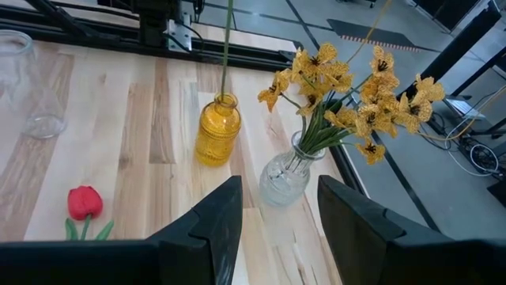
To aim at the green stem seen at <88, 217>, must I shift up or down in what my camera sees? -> Down
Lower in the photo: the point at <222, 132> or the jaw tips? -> The jaw tips
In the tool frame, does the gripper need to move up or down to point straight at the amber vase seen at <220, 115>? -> Down
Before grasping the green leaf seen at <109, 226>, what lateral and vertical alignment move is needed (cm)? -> 20.4 cm left; 16.2 cm down
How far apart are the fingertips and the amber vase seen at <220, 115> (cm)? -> 28.3 cm
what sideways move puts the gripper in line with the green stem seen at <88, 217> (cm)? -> 22.8 cm left
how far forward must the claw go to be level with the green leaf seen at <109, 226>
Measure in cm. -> 17.7 cm
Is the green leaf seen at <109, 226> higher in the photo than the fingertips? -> No
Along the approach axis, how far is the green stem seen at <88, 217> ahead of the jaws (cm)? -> 17.7 cm
